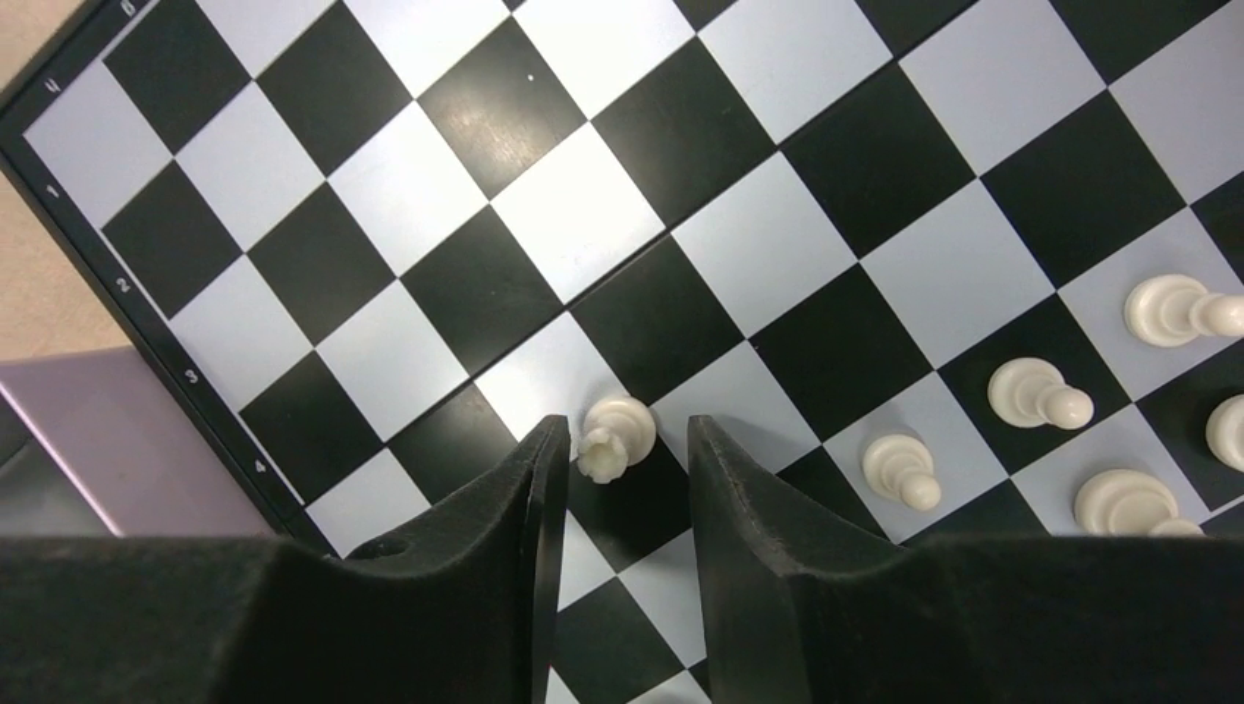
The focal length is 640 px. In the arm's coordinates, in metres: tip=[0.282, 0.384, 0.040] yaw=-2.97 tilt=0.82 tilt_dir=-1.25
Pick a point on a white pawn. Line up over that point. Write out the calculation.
White pawn: pixel (1172, 311)
Where the gripper would land: (630, 423)
Offset right in the image ≈ 0.117 m
Offset up in the image ≈ 0.027 m
Image right, in the arm's axes = (cos(yaw), sin(yaw)) = (cos(-2.97), sin(-2.97)) = (-0.985, -0.171)
Image up, in the arm's axes = (-sin(yaw), cos(yaw)) = (0.171, -0.985)
Move = offset right × image right + offset up × image up = 0.117 × (-0.985, -0.171) + 0.027 × (0.171, -0.985) = (-0.111, -0.047) m
New position = tip + move = (0.282, 0.384) + (-0.111, -0.047) = (0.171, 0.337) m
Length of the move = √((-0.111)² + (-0.047)²) = 0.121 m
Lined up before the move (within 0.02 m)? 0.121 ≥ 0.02, so no
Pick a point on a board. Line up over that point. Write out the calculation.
Board: pixel (433, 219)
Where the gripper would land: (630, 423)
Offset right in the image ≈ -0.051 m
Offset up in the image ≈ 0.050 m
Image right, in the arm's axes = (cos(yaw), sin(yaw)) = (cos(-2.97), sin(-2.97)) = (-0.985, -0.171)
Image up, in the arm's axes = (-sin(yaw), cos(yaw)) = (0.171, -0.985)
Move = offset right × image right + offset up × image up = -0.051 × (-0.985, -0.171) + 0.050 × (0.171, -0.985) = (0.059, -0.041) m
New position = tip + move = (0.282, 0.384) + (0.059, -0.041) = (0.341, 0.343) m
Length of the move = √(0.059² + (-0.041)²) = 0.072 m
Lined up before the move (within 0.02 m)? 0.072 ≥ 0.02, so no
